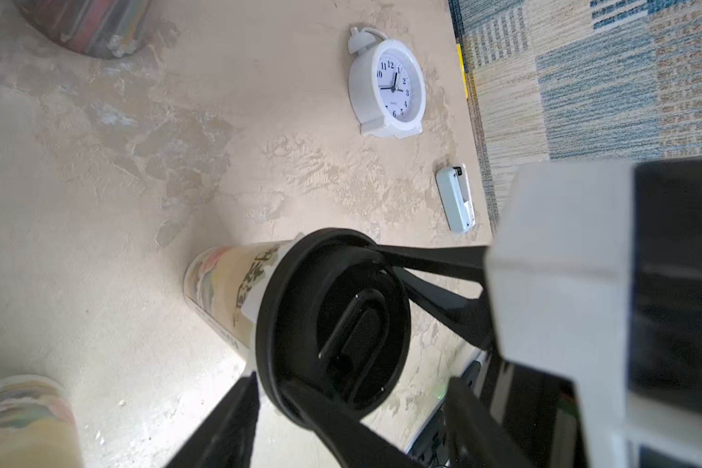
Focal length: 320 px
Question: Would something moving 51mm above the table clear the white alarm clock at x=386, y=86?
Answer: yes

